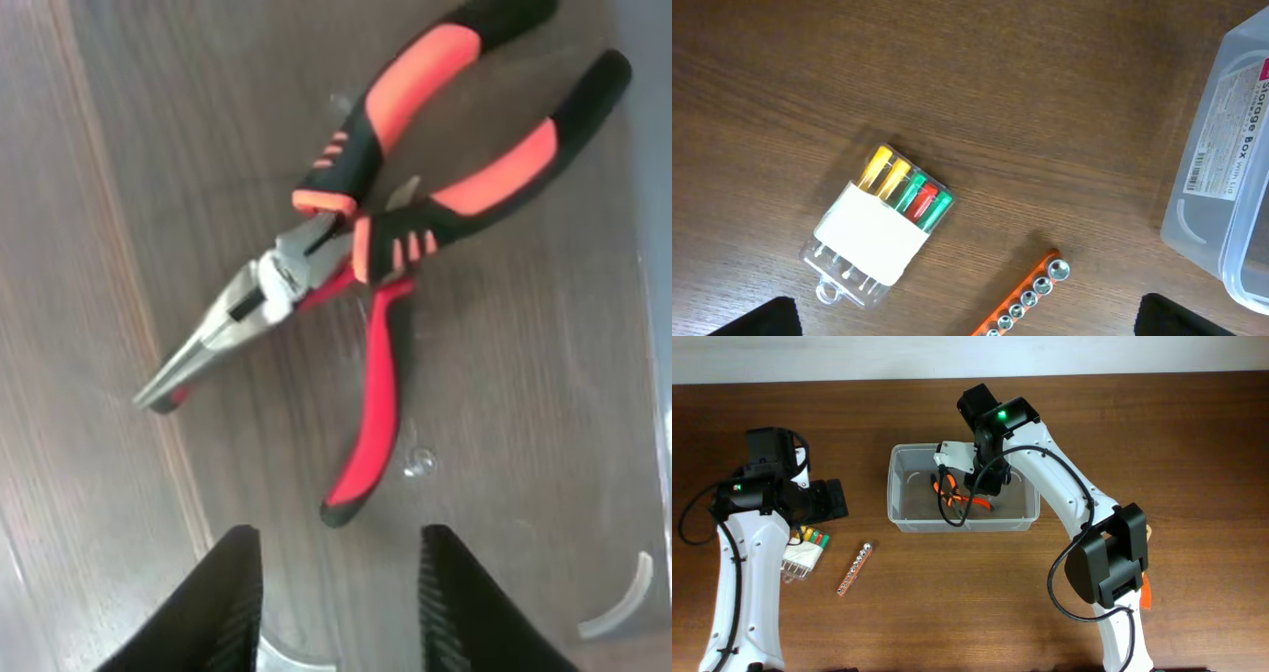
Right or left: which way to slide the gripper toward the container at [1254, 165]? right
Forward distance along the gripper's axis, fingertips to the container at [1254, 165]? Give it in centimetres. 8.8
